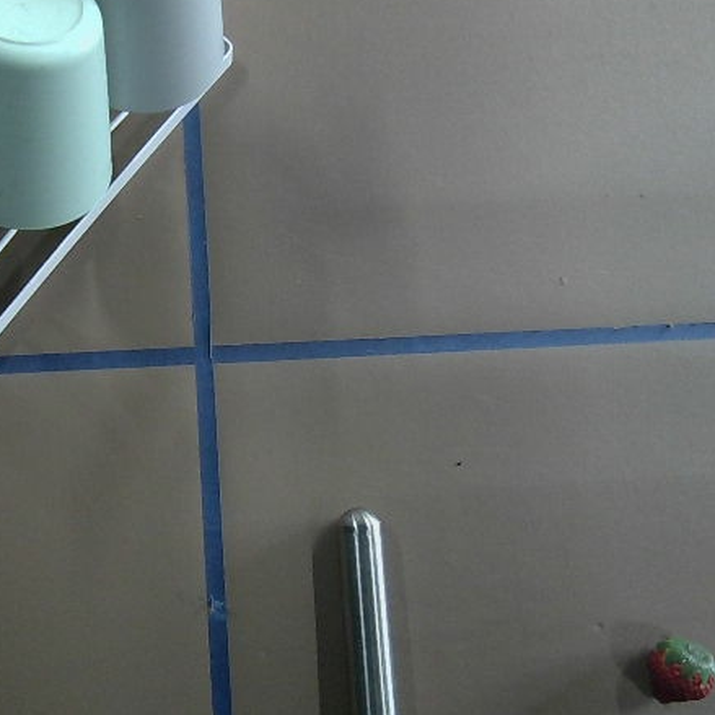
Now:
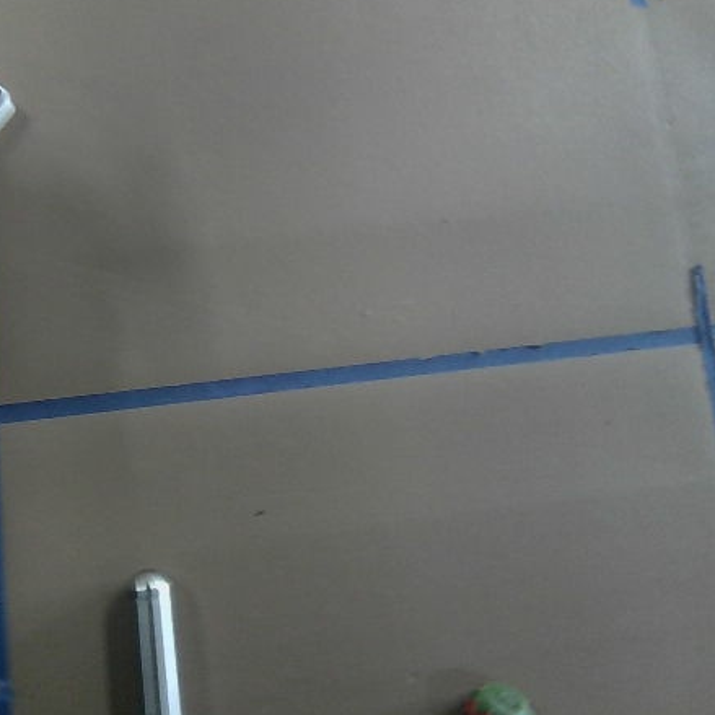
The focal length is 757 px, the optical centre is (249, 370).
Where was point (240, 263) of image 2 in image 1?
[446, 223]
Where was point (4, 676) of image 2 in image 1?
[220, 597]
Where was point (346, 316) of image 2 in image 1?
[545, 280]
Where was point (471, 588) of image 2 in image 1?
[656, 547]
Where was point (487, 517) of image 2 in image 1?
[674, 480]
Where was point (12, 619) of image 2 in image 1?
[226, 546]
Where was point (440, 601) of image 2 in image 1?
[626, 557]
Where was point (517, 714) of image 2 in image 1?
[707, 665]
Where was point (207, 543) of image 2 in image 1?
[408, 487]
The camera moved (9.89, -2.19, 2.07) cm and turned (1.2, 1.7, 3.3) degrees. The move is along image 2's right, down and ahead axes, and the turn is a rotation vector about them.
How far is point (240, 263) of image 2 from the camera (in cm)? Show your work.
In image 1: (446, 223)
Lens distortion: small
Corrected for the turn = (446, 223) rotated by (-1.2, -1.7, -3.3) degrees = (413, 230)
Disparity in x = 413 - 240 = 173 px
Pixels from centre = 413 - 249 = 164 px
Depth = (focal length × move right - pixels from centre × move ahead) / disparity = (757 × 9.89 - 164 × 2.07) / 173 = (7486.73 - 339.48) / 173 = 7147.25 / 173 = 41.3 cm
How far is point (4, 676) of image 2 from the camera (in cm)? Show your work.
In image 1: (220, 597)
Lens distortion: small
Corrected for the turn = (220, 597) rotated by (-1.2, -1.7, -3.3) degrees = (211, 617)
Disparity in x = 211 - 4 = 207 px
Pixels from centre = 211 - 249 = -38 px
Depth = (focal length × move right - pixels from centre × move ahead) / disparity = (757 × 9.89 - (-38) × 2.07) / 207 = (7486.73 - (-78.66)) / 207 = 7565.39 / 207 = 36.5 cm
